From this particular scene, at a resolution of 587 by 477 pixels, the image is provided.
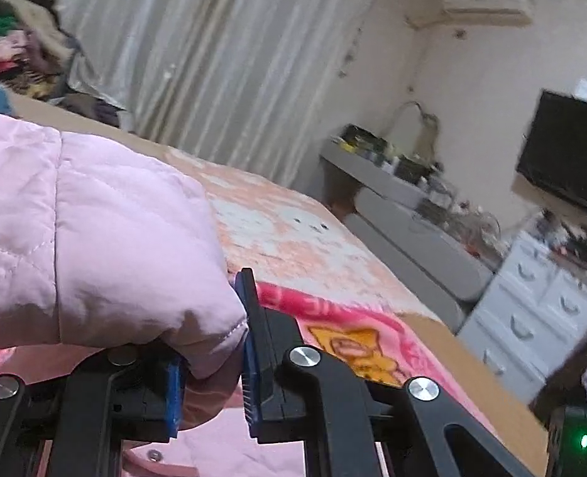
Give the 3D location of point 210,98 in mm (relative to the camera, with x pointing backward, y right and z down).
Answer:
(-2548, -562, -976)

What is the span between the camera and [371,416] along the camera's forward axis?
2.83 inches

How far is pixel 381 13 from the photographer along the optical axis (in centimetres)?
271.4

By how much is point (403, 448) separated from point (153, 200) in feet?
0.280

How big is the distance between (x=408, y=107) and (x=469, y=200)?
3.498 ft

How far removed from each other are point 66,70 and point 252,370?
101.66 inches

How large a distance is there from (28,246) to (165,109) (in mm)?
2644

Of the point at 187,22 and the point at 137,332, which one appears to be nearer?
the point at 137,332

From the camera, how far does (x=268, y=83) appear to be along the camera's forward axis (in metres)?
2.656

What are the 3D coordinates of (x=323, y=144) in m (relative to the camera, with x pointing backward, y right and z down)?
(-3.080, 0.259, -0.747)

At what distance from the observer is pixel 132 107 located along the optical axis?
2352mm

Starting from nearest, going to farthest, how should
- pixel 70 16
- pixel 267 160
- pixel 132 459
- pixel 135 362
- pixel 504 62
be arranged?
1. pixel 135 362
2. pixel 132 459
3. pixel 70 16
4. pixel 504 62
5. pixel 267 160

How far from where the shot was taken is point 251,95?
2651mm

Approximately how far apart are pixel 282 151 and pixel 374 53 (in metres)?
1.119

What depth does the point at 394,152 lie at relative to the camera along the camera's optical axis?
9.403ft

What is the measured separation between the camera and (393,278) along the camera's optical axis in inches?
51.12

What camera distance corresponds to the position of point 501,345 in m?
1.492

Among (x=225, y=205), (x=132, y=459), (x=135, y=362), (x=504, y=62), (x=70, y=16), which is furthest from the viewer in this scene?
(x=504, y=62)

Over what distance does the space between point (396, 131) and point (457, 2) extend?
46.41 inches

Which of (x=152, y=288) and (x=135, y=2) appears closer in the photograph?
(x=152, y=288)

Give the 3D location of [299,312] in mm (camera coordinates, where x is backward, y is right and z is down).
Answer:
(-748, 15, 143)

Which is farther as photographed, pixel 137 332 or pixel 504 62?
pixel 504 62

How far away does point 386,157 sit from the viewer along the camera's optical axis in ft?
9.522
